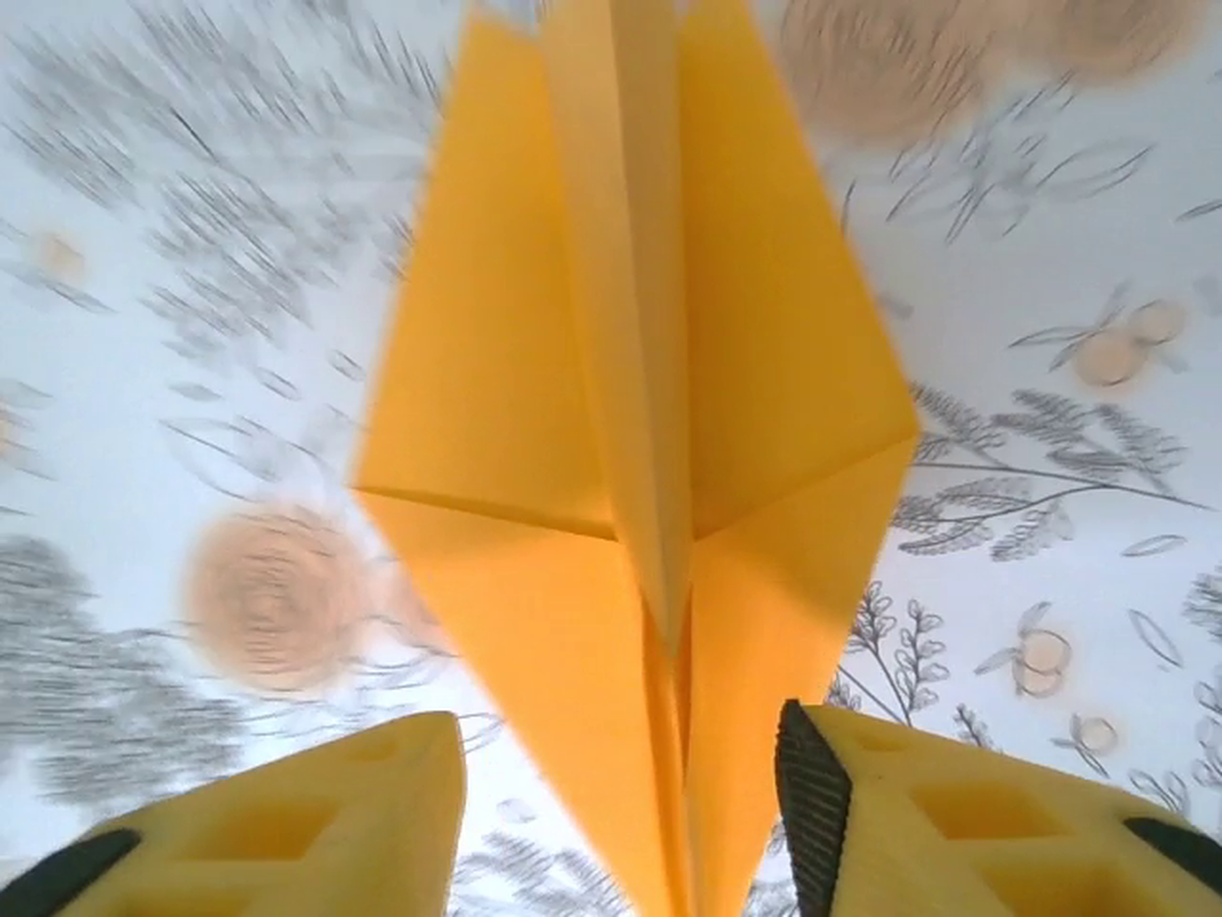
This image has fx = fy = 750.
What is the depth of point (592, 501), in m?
0.125
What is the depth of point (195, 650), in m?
0.165
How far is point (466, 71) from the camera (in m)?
0.149
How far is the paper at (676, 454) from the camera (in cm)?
12.9
